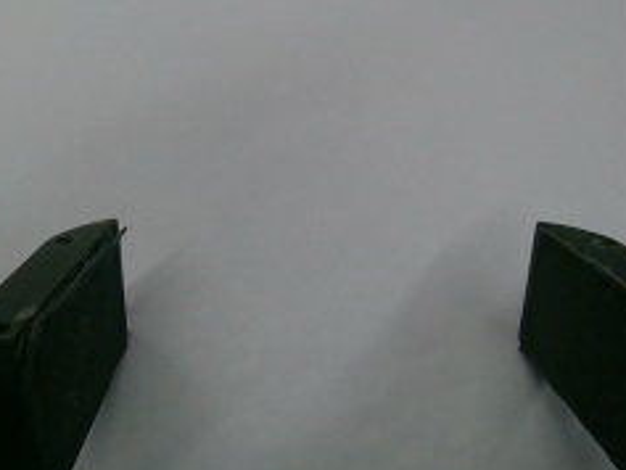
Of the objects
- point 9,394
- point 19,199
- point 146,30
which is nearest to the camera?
point 9,394

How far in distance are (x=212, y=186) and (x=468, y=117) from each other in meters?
0.060

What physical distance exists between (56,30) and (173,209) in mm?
62

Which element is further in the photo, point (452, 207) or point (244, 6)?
point (244, 6)

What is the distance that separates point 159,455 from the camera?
0.309 feet

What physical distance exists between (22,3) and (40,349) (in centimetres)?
11.7

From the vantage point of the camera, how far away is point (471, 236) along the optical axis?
11.8 centimetres

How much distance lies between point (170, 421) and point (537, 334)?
63mm

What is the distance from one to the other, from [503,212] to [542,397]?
38 mm

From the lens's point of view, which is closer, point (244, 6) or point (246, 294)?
point (246, 294)

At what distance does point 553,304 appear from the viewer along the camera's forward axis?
8.8 centimetres

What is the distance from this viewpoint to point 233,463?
95mm

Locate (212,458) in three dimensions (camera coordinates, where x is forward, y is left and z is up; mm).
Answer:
(95, 17, -37)

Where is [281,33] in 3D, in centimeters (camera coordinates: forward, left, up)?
(14.2, 0.8, 5.0)

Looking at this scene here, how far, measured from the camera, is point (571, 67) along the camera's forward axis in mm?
143

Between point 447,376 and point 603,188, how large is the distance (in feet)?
0.184

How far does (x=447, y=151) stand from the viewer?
12.8cm

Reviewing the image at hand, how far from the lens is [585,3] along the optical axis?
0.507ft

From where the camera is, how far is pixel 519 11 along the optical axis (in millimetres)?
151

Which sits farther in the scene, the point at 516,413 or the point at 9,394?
the point at 516,413

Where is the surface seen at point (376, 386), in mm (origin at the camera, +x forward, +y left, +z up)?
(102, -11, -27)

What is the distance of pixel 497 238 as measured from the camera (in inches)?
4.67

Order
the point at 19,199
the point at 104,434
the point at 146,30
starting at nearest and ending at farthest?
the point at 104,434 < the point at 19,199 < the point at 146,30
